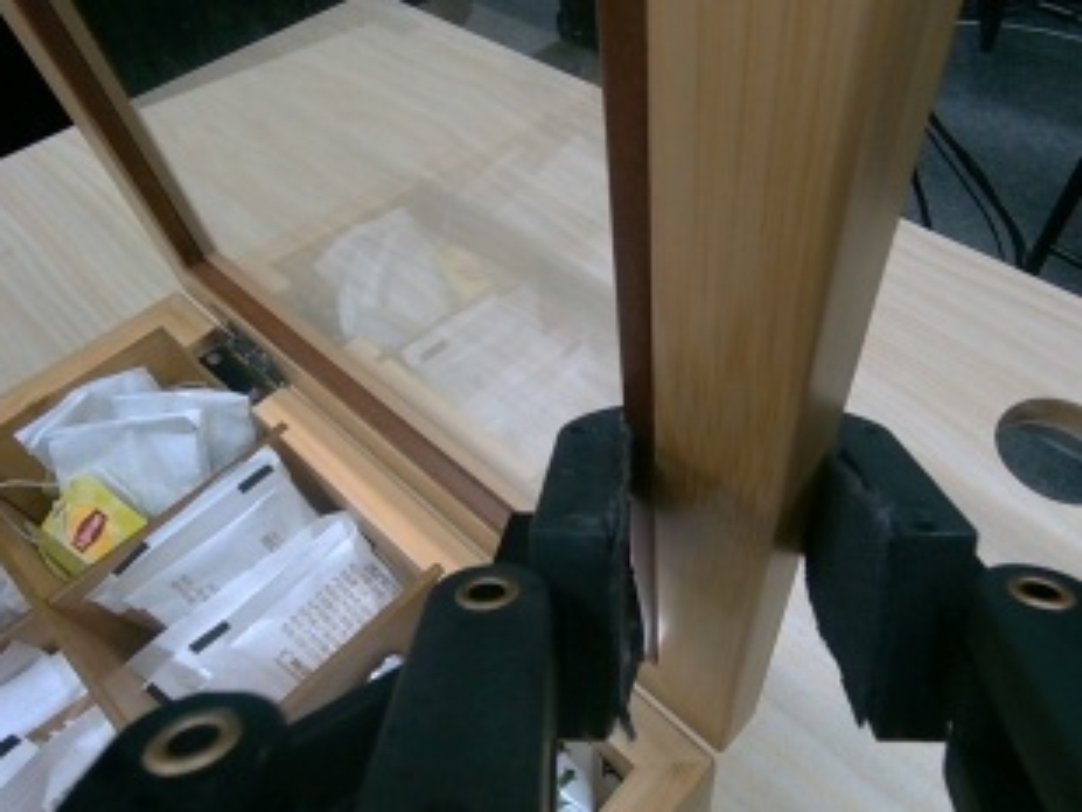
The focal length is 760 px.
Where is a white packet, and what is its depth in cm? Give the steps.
Pixel: (138, 453)
Edges: (57, 476), (207, 460)
Span in the image = sqrt((207 - 57)^2 + (476 - 460)^2) = 151 px
Real span: about 4.1 cm
Distance from the camera = focal length * real span / span in the image = 760 * 4.1 / 151 = 20.6 cm
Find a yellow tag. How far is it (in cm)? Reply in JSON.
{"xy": [92, 519], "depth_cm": 21.5}
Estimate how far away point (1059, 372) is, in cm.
31.5
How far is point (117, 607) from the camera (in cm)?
19.8
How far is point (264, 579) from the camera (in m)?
0.20
